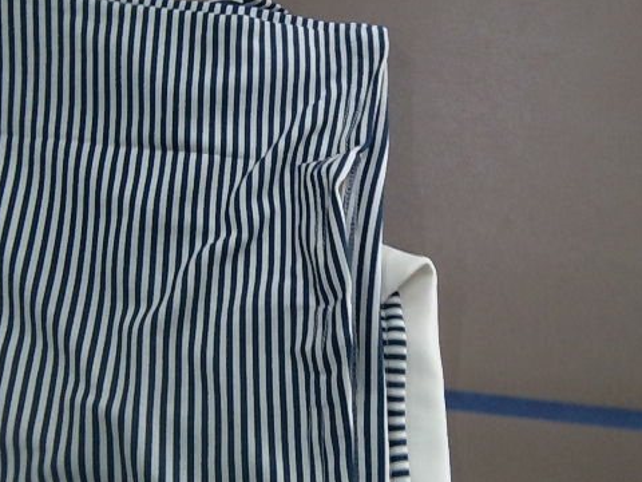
When the point at [464, 67] and the point at [36, 473] are compared by distance to the camera, the closer is the point at [36, 473].
The point at [294, 105] and the point at [191, 323] are 12.6cm apart.
The estimated depth of the point at [627, 379] from the camera is 30.2cm.
The point at [294, 105] lies at roughly 33.0cm from the camera.
The range from the camera to the point at [464, 305] is 31.1cm.
The straight-line distance between the point at [36, 473] and the point at [464, 305] is 21.5cm.
From the point at [464, 67] to the point at [627, 379] it is 18.8cm.
